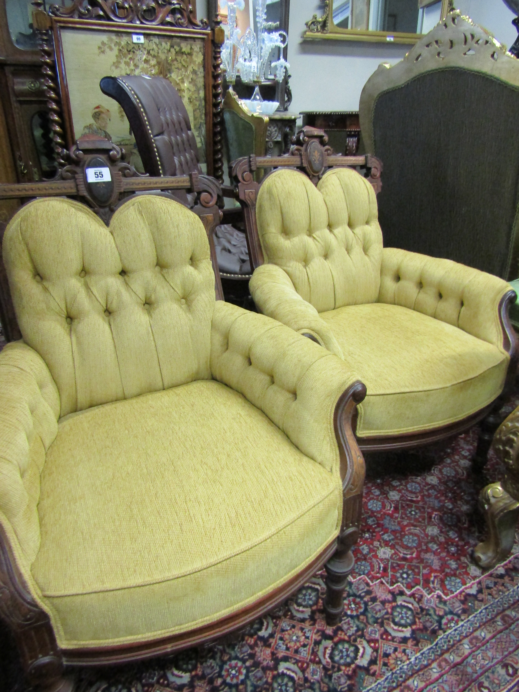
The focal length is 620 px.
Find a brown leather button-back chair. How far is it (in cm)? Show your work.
Position in the image: (170, 147)
Endpoints: (129, 77), (247, 278)
Span in the image = sqrt((247 - 129)^2 + (278 - 77)^2) = 233 px
Physical span ≈ 79.7 cm
Depth = focal length * physical span / span in the image = 620 * 79.7 / 233 = 212.1 cm
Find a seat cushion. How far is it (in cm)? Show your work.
Position in the image: (174, 513)
Endpoints: (32, 565), (317, 463)
Span in the image = sqrt((317 - 32)^2 + (565 - 463)^2) = 303 px
Physical span ≈ 51.7 cm
Depth = focal length * physical span / span in the image = 620 * 51.7 / 303 = 105.8 cm
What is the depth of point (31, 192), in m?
1.273
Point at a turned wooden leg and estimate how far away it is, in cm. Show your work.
Position in the image: (349, 500)
Endpoints: (336, 623), (355, 382)
Span in the image = sqrt((355 - 336)^2 + (623 - 382)^2) = 242 px
Physical span ≈ 45.7 cm
Depth = focal length * physical span / span in the image = 620 * 45.7 / 242 = 117.1 cm
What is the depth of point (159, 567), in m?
0.976
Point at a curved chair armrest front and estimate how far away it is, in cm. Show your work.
Position in the image: (284, 378)
Endpoints: (214, 311), (355, 445)
Span in the image = sqrt((355 - 214)^2 + (445 - 311)^2) = 195 px
Physical span ≈ 39.0 cm
Depth = focal length * physical span / span in the image = 620 * 39.0 / 195 = 124.0 cm
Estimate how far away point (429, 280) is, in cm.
174.7
